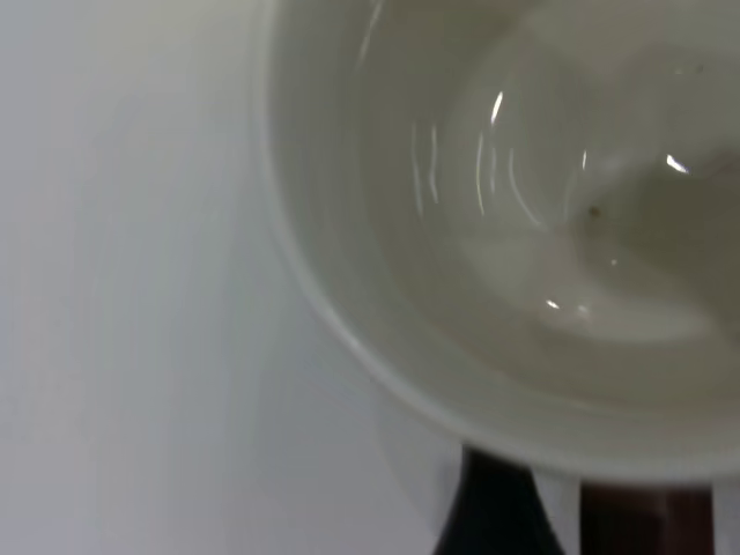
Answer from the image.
Which is further off, pixel (x=208, y=323) or pixel (x=31, y=379)? Answer in JSON.
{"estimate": "pixel (x=31, y=379)"}

From the camera's viewpoint, is pixel (x=384, y=482) closer in than pixel (x=89, y=46)? Answer in JSON.
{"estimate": true}

Work out how far pixel (x=212, y=228) is from pixel (x=31, y=379). Answer in millimetres. Answer in JSON.
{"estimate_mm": 97}

how far is it pixel (x=384, y=482) to pixel (x=89, y=46)
Answer in millimetres. Answer in JSON.
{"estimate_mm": 172}

What distance is pixel (x=212, y=228) from the camera at, in millimetres? Answer in JSON.
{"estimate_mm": 221}

